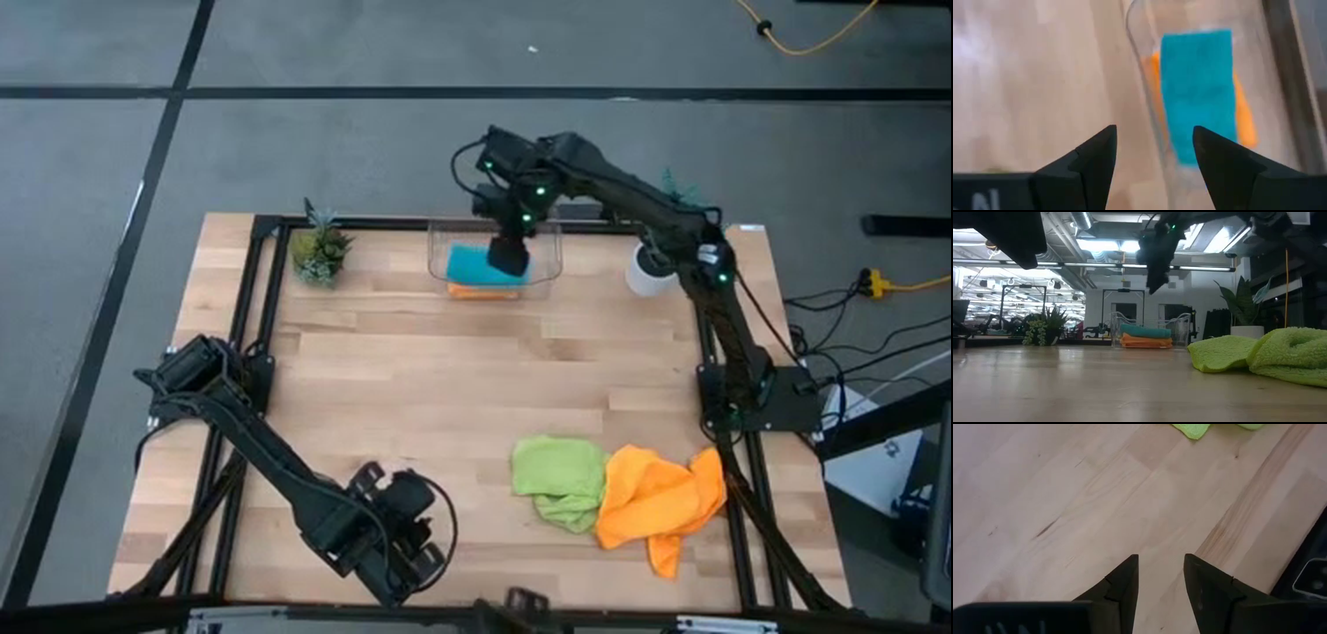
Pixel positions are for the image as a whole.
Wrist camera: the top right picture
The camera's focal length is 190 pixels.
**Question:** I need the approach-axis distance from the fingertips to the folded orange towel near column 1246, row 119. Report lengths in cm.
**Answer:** 12.9 cm

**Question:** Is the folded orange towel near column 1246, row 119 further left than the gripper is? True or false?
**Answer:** False

